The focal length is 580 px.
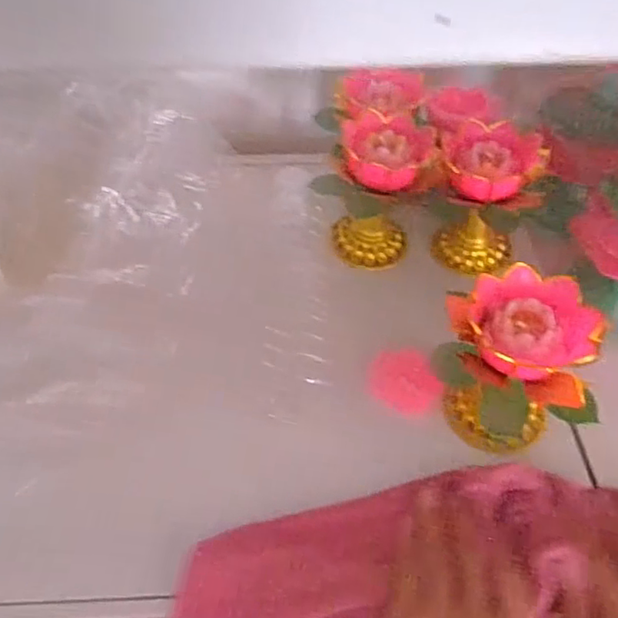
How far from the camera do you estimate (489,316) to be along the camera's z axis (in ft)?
1.099

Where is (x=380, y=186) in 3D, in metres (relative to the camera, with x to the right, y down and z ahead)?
(0.051, -0.088, 0.419)

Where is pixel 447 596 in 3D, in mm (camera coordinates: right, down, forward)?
(71, 147, 300)

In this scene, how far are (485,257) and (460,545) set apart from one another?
235mm

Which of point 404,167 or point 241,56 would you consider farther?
point 241,56

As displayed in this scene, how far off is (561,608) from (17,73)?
0.469 meters

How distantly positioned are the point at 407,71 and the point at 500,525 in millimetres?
348

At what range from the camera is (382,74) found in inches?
18.54

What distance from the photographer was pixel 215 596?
0.316 meters

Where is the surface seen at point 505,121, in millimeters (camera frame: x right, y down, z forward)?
(146, -139, 434)

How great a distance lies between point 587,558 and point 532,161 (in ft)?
0.842

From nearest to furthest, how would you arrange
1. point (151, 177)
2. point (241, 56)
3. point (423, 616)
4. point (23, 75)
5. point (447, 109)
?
point (423, 616), point (151, 177), point (23, 75), point (447, 109), point (241, 56)

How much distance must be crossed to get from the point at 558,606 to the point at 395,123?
0.327m

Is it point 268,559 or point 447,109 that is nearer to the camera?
point 268,559

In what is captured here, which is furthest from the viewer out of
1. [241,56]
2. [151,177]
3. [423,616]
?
[241,56]

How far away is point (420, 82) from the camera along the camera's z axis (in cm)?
46.6

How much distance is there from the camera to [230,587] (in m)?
0.318

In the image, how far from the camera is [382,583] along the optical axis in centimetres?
31.2

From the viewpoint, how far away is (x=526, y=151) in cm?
41.7

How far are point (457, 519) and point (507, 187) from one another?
0.226 metres

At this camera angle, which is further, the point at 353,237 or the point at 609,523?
the point at 353,237

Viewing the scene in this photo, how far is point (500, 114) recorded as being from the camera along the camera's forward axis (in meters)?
0.439

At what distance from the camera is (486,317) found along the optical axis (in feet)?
1.099
